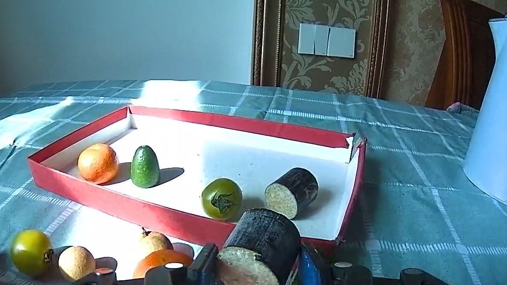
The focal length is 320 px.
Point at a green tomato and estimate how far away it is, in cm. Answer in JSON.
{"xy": [221, 199], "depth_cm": 24.6}
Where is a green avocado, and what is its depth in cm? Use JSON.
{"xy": [145, 167], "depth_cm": 29.3}
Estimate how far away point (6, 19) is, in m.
0.748
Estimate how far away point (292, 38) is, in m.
0.848
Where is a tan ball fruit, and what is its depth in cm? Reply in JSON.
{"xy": [77, 262], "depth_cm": 18.5}
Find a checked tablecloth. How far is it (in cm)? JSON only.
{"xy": [433, 231], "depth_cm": 25.9}
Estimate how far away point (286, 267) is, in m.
0.128
